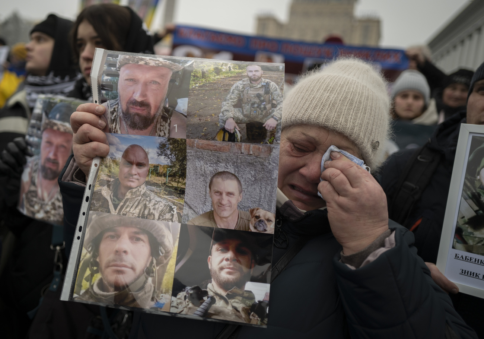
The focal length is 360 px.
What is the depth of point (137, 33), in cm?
68.5
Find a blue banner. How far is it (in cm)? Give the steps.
Position in the image: (285, 47)
Endpoints: (175, 35), (407, 60)
Apparent size = sqrt((407 - 175)^2 + (60 - 35)^2) = 233 px
Actual size: about 150.0 cm
Distance = focal length * actual size / apparent size = 360 * 150.0 / 233 = 231.8 cm
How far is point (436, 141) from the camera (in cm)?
59.7
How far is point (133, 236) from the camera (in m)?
0.368
